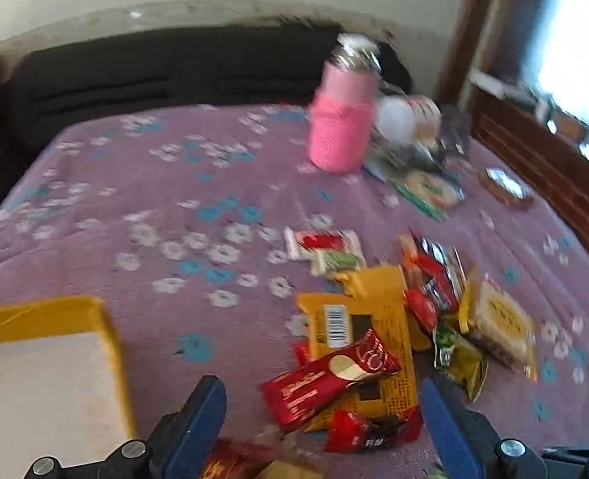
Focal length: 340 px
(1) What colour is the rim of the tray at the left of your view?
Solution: The rim of the tray is yellow.
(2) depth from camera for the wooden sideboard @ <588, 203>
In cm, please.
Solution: About 76.3 cm.
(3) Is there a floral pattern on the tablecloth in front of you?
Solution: Yes, there is.
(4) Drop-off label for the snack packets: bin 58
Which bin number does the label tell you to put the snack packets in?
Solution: The label says to put the snack packets in bin 58.
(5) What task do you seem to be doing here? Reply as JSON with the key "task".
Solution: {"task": "picking up wrapped snacks from a table"}
